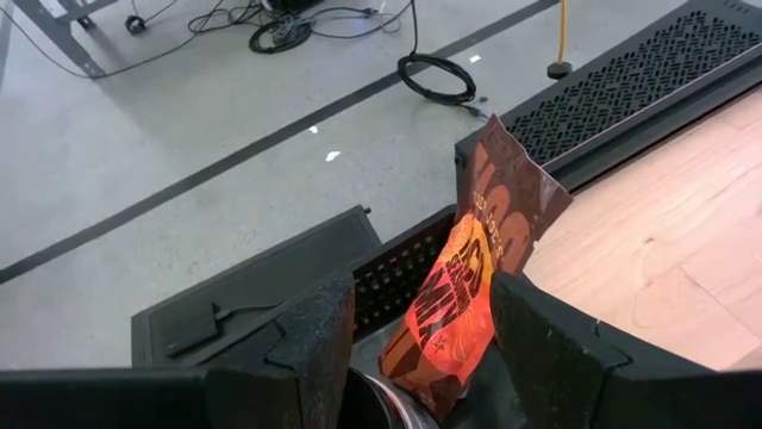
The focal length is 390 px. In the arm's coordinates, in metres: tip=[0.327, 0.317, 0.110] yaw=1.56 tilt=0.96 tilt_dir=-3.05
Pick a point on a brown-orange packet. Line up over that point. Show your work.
Brown-orange packet: pixel (458, 298)
Going straight down, the gripper lands at: (429, 343)
Error right in the picture ≈ 0.014 m
Error up in the picture ≈ 0.015 m
Picture right, in the arm's axes = (cos(yaw), sin(yaw)) = (cos(1.56), sin(1.56)) = (0.011, 1.000)
Picture up, in the arm's axes = (-sin(yaw), cos(yaw)) = (-1.000, 0.011)
Move = error right · picture right + error up · picture up = 0.014 · (0.011, 1.000) + 0.015 · (-1.000, 0.011) = (-0.015, 0.014) m
Goal = tip + move = (0.327, 0.317) + (-0.015, 0.014) = (0.312, 0.331) m
Distance to move = √((-0.015)² + 0.014²) = 0.021 m
Lined up before the move (within 0.02 m)? 0.021 ≥ 0.02, so no
